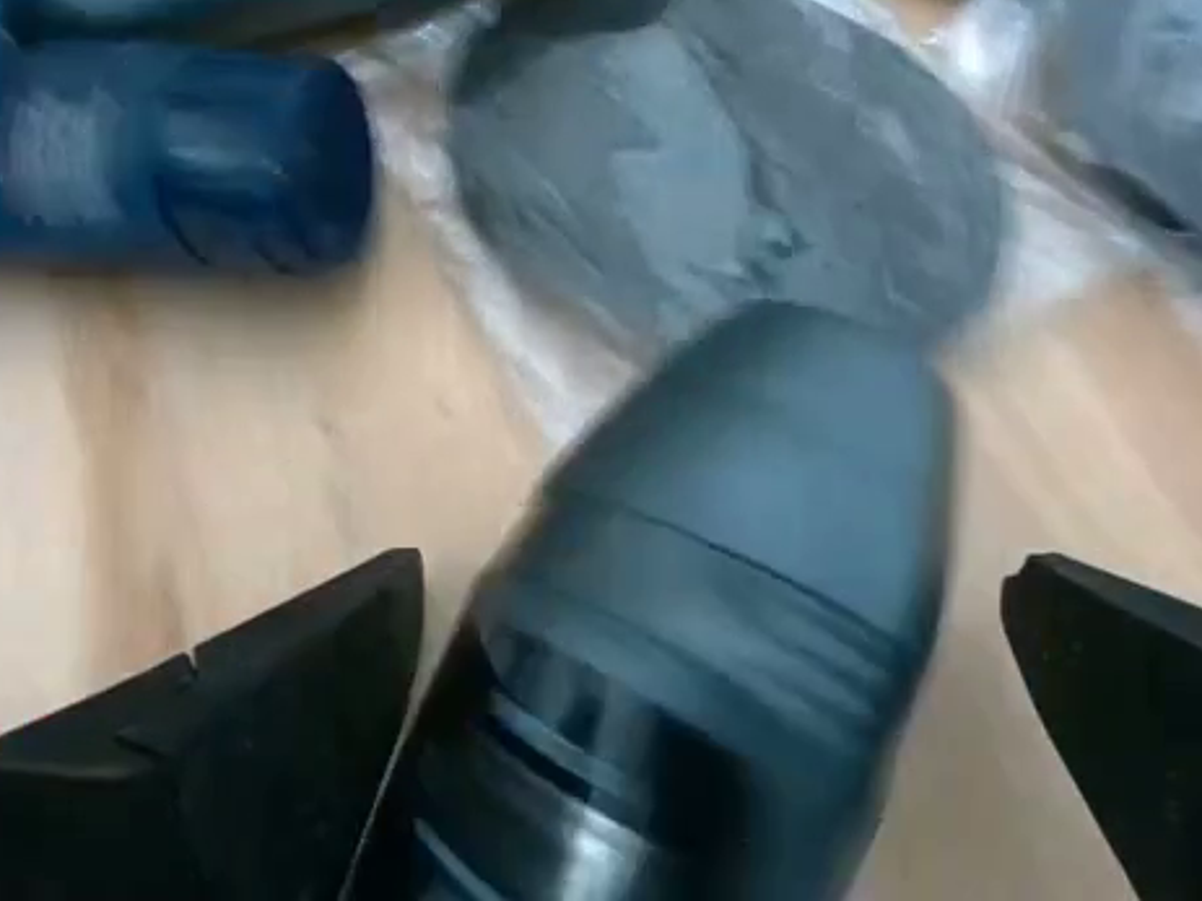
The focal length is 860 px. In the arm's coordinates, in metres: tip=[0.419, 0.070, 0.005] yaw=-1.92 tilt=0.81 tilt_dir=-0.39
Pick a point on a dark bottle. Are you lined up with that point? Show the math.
Dark bottle: at (704, 616)
Where the gripper would land, going straight down: (711, 588)
Error right in the picture ~ -0.005 m
Error up in the picture ~ -0.010 m
Picture right, in the arm's axes = (cos(yaw), sin(yaw)) = (cos(-1.92), sin(-1.92)) = (-0.342, -0.940)
Picture up, in the arm's axes = (-sin(yaw), cos(yaw)) = (0.940, -0.342)
Move = error right * picture right + error up * picture up = -0.005 * (-0.342, -0.940) + (-0.010) * (0.940, -0.342) = (-0.008, 0.008) m
Goal = tip + move = (0.419, 0.070) + (-0.008, 0.008) = (0.411, 0.078) m
Distance to move = sqrt((-0.008)**2 + 0.008**2) = 0.011 m
Lined up (within 0.02 m)? 0.011 < 0.02, so yes
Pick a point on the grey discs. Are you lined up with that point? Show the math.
Grey discs: at (730, 162)
Where the gripper would land, going straight down: (711, 588)
Error right in the picture ~ 0.005 m
Error up in the picture ~ 0.069 m
Picture right, in the arm's axes = (cos(yaw), sin(yaw)) = (cos(-1.92), sin(-1.92)) = (-0.342, -0.940)
Picture up, in the arm's axes = (-sin(yaw), cos(yaw)) = (0.940, -0.342)
Move = error right * picture right + error up * picture up = 0.005 * (-0.342, -0.940) + 0.069 * (0.940, -0.342) = (0.063, -0.028) m
Goal = tip + move = (0.419, 0.070) + (0.063, -0.028) = (0.482, 0.042) m
Distance to move = sqrt(0.063**2 + (-0.028)**2) = 0.069 m
Lined up (within 0.02 m)? 0.069 >= 0.02, so no
